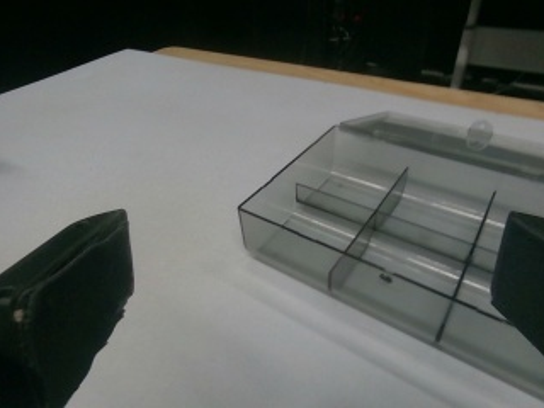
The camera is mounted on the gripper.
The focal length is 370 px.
depth from camera for point [267, 84] -> Point [267, 84] sits about 0.484 m away.
depth from camera for point [135, 311] -> Point [135, 311] sits about 0.216 m away.
depth from camera for point [187, 332] -> Point [187, 332] sits about 0.204 m away.
depth from camera for point [228, 305] -> Point [228, 305] sits about 0.216 m away.
